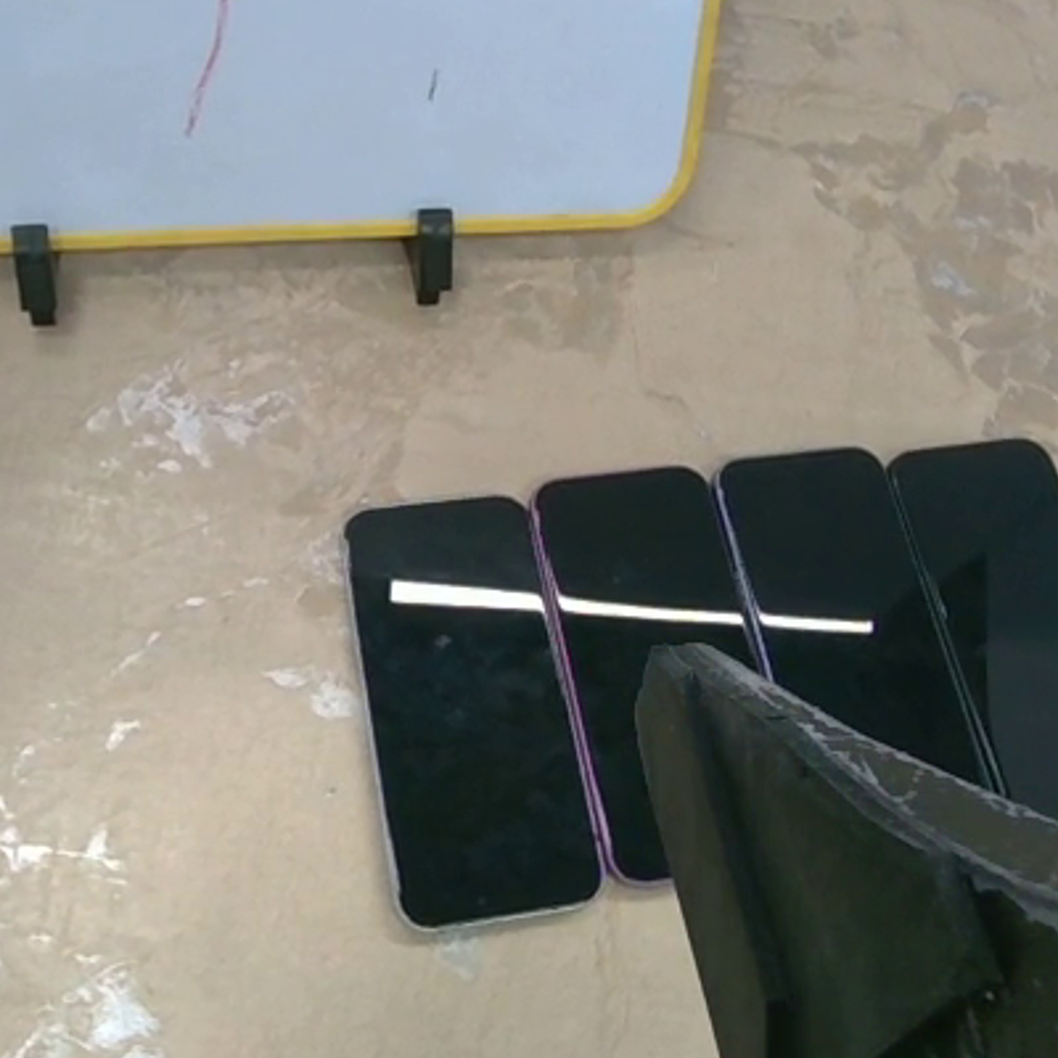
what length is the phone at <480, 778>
14.3 cm.
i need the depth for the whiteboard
38.7 cm.
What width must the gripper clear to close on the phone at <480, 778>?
6.8 cm.
